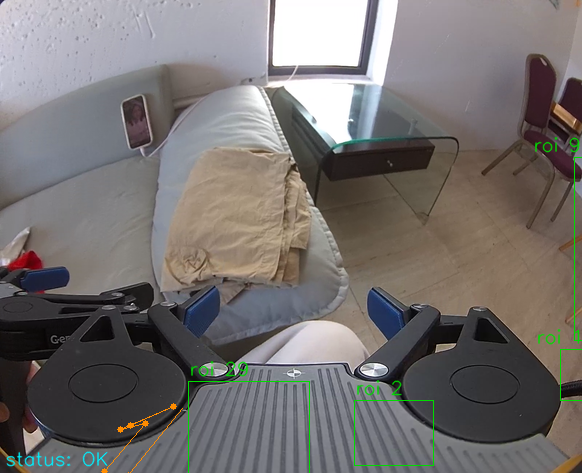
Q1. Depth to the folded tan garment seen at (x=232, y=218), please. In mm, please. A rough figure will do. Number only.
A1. 434

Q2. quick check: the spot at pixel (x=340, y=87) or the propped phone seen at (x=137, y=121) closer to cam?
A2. propped phone seen at (x=137, y=121)

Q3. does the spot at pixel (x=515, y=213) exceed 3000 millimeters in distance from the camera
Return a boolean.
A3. false

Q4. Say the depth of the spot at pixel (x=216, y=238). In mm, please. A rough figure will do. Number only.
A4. 411

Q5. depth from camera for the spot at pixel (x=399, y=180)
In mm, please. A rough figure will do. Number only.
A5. 1234

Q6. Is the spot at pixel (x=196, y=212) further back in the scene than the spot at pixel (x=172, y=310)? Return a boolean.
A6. true

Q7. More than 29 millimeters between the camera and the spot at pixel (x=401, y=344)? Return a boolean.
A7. true

